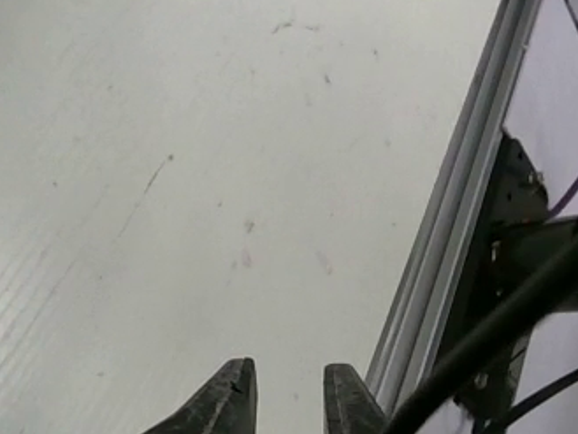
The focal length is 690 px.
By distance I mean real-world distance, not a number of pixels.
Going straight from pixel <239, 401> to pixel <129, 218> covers 0.159 metres.
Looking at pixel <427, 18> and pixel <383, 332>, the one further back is pixel <427, 18>.
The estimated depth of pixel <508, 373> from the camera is 0.457 metres.
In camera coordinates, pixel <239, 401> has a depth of 0.117 metres.
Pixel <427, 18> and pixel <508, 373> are 0.239 metres apart.
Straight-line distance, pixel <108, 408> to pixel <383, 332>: 0.177 metres.
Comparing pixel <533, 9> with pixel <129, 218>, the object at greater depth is pixel <533, 9>.
